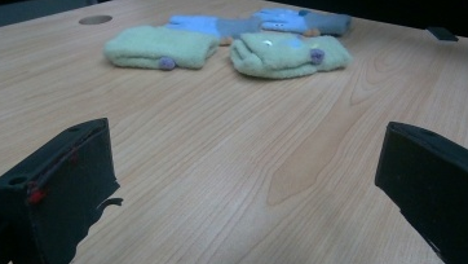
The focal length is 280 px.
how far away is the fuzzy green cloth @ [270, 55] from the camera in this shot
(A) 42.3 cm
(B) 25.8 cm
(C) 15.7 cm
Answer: (B)
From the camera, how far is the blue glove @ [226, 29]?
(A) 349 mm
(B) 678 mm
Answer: (A)
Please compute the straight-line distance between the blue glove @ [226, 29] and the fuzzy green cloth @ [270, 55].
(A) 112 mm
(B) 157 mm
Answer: (A)
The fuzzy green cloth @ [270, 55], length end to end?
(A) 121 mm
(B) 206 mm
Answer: (A)
